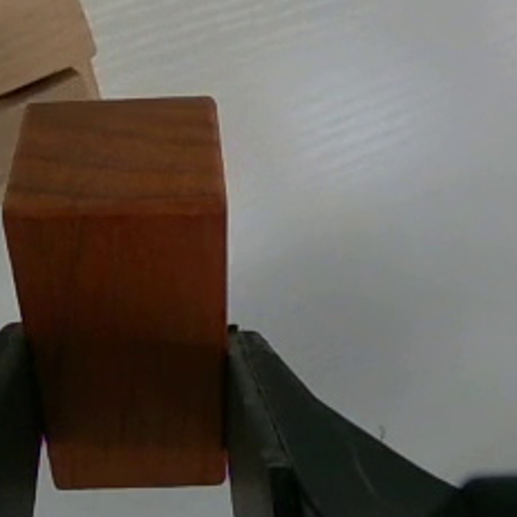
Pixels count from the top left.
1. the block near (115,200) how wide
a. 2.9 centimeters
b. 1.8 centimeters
a. 2.9 centimeters
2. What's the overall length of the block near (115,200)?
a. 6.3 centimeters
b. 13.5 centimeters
a. 6.3 centimeters
